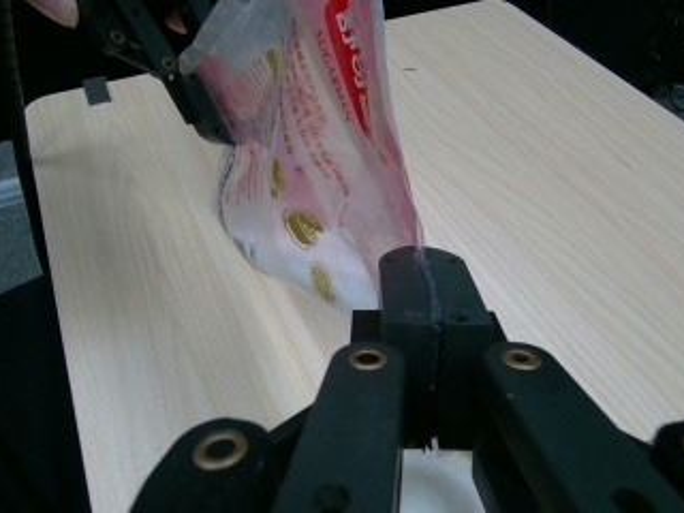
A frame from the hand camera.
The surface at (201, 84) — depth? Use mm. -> 227 mm or so.
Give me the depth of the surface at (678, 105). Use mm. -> The surface at (678, 105) sits about 1473 mm away.
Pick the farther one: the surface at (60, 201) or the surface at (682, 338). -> The surface at (60, 201) lies farther out.
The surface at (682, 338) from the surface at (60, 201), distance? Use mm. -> They're about 484 mm apart.
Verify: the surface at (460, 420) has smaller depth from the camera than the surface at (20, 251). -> Yes
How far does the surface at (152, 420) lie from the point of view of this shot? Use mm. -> Maybe 282 mm.
